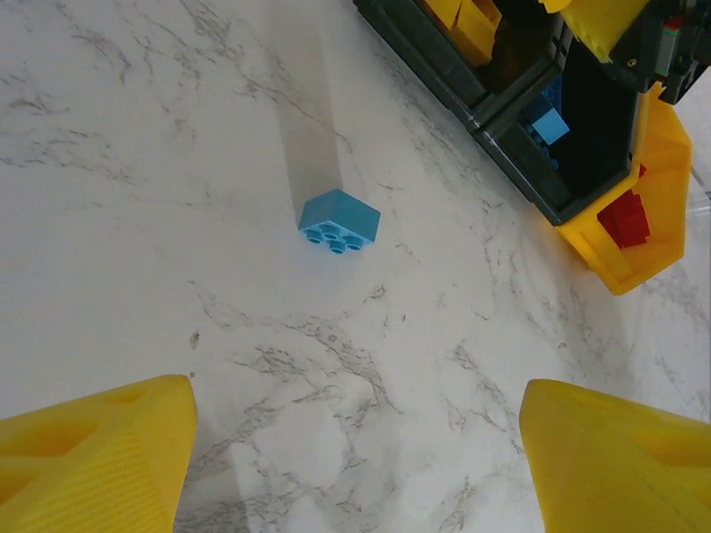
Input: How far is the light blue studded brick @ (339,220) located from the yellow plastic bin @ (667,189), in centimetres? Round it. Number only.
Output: 39
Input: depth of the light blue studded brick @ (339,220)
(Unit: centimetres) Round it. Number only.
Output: 23
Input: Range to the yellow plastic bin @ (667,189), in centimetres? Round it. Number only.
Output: 44
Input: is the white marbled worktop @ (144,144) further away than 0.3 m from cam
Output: nope
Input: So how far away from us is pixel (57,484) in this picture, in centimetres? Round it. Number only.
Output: 6
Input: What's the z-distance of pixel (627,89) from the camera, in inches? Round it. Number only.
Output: 15
